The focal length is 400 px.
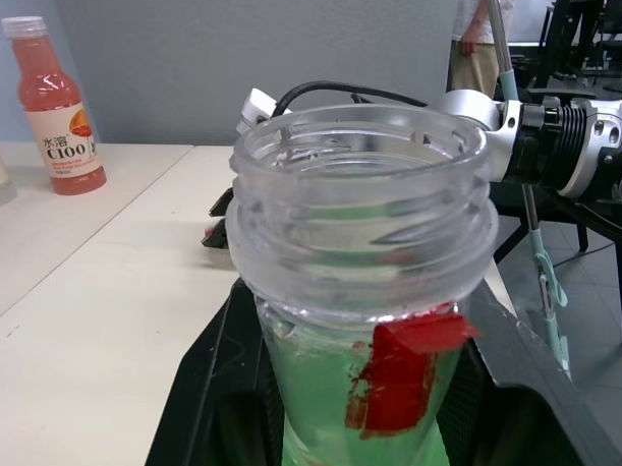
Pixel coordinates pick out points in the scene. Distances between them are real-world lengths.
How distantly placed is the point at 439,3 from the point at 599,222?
0.386 meters

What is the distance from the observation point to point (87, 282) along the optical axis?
0.346 meters

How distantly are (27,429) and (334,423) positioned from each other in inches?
9.77

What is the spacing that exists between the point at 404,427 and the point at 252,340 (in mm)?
28

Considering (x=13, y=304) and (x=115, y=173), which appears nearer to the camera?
(x=13, y=304)

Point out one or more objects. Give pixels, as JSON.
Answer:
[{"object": "uncapped juice bottle", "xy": [365, 291]}]

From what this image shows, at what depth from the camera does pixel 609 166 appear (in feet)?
0.877

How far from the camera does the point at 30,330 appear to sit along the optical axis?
29.9 centimetres

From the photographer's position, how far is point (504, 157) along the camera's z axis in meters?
0.280

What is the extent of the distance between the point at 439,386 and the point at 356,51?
23.90 inches

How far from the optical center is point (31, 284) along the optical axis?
13.65 inches

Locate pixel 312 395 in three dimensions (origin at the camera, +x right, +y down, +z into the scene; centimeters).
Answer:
(0.0, 2.6, 6.4)

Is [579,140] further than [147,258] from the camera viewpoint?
No

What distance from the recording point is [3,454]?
21.9 cm

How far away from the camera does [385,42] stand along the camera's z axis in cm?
57.8

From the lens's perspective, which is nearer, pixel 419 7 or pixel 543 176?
pixel 543 176

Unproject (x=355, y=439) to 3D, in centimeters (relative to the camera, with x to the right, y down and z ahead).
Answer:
(0.7, 3.3, 6.6)

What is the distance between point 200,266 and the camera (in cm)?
36.1
